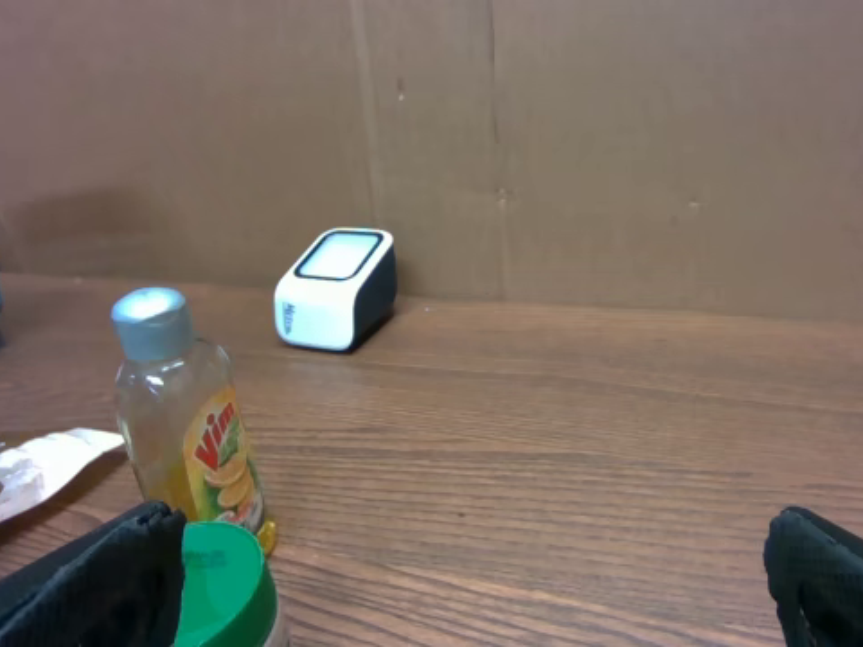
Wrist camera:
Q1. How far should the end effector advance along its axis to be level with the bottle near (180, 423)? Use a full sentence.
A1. For the fingertips to be even with the bottle near (180, 423), the arm must advance 6.2 inches.

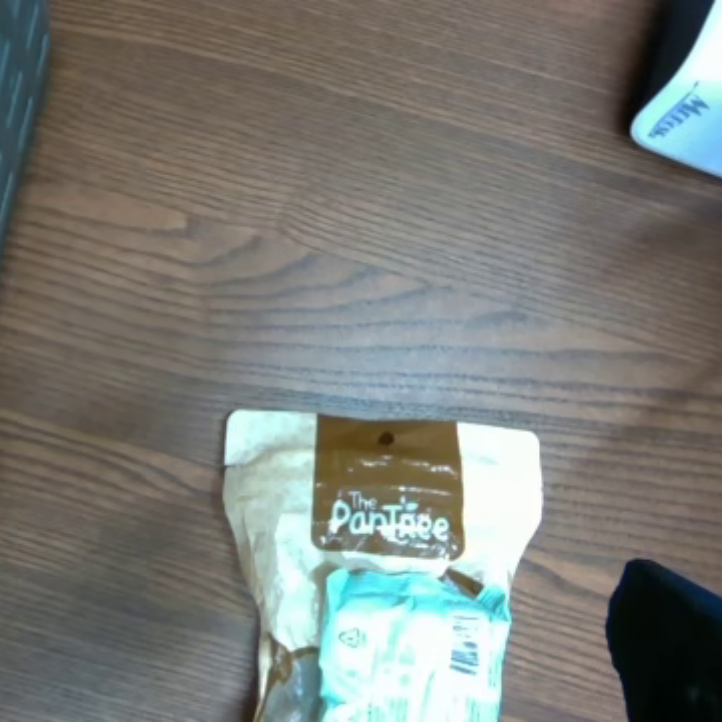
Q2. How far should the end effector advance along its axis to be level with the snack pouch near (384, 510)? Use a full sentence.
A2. For the fingertips to be even with the snack pouch near (384, 510), the arm must advance 6.5 inches.

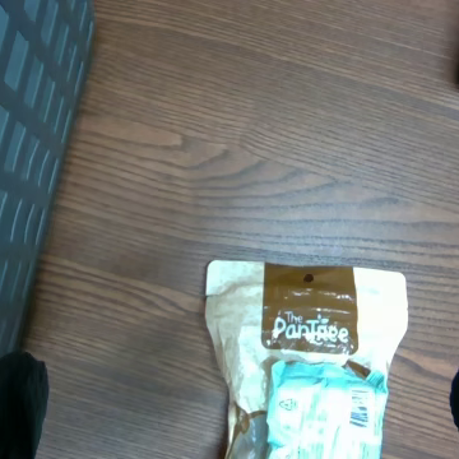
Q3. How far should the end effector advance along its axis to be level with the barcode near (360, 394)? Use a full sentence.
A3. For the fingertips to be even with the barcode near (360, 394), the arm must advance 5.0 inches.

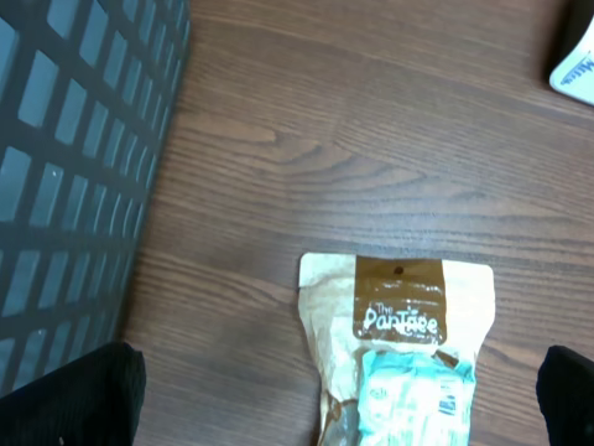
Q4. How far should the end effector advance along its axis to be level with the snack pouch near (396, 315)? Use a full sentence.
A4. For the fingertips to be even with the snack pouch near (396, 315), the arm must advance 6.5 inches.

